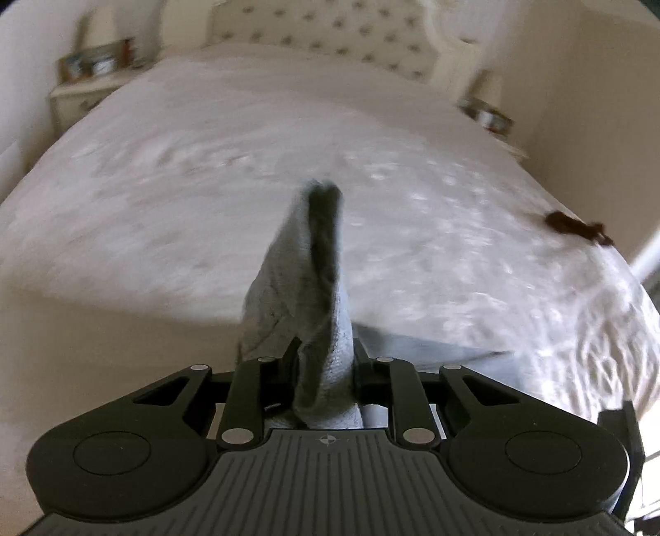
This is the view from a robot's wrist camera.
(1) depth from camera for the surface at (x=276, y=380)
Reply in plain English.
Solution: I'd say 0.3 feet.
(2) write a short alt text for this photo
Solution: a black gripper holds up a piece of soft cloth over a neatly made bed.
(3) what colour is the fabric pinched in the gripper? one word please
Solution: grey
(4) distance the tufted headboard located at (x=330, y=37) and the white embroidered bedspread located at (x=164, y=198)
Reply in plain English.
Solution: Close to 5.1 feet.
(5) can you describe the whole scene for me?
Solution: it's a bedroom seen from above the foot of a large bed with a pale, shiny cover and a buttoned headboard. a black two-fingered gripper in the foreground is holding some grey cloth, with more of it lying on the bed. there are bedside tables with lamps and frames on either side, and a small dark brown item rests near the right edge of the bed.
(6) Is the camera closer to the surface at (x=133, y=60) than to the white embroidered bedspread located at (x=164, y=198)?
Solution: No
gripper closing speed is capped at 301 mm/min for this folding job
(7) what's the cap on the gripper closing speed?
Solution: the closing speed is capped at 301 mm/min.
